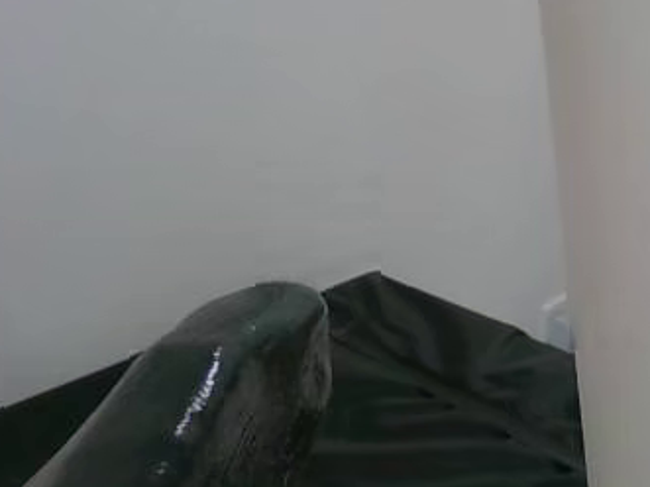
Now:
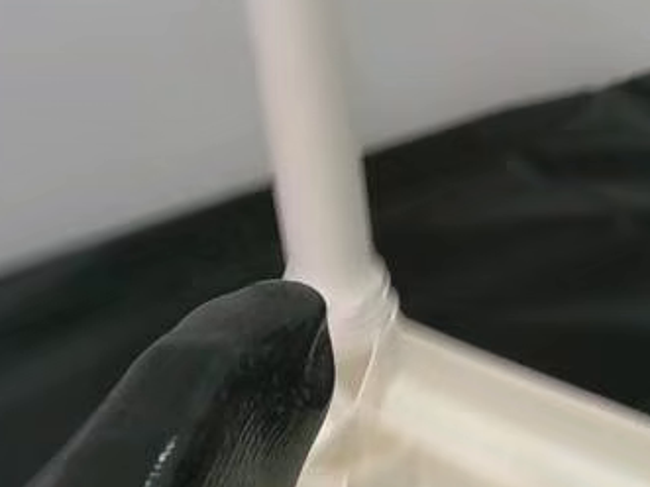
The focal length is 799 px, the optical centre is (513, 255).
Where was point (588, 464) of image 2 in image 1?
out of view
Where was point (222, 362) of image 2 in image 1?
on the gripper
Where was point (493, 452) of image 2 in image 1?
out of view
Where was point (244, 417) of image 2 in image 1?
on the gripper
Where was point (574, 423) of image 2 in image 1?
out of view
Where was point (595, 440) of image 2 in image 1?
out of view
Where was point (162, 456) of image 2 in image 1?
on the gripper
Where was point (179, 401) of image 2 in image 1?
on the gripper
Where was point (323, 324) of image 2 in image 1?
on the gripper
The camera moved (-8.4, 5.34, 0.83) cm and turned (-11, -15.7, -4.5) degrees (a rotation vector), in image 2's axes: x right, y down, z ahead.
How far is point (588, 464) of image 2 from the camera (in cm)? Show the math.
Same point in image 1: out of view, so can't triangulate
Estimated depth: about 32.3 cm
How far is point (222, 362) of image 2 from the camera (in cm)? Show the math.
Same point in image 1: it moves with the camera, so can't triangulate
Estimated depth: about 7.2 cm
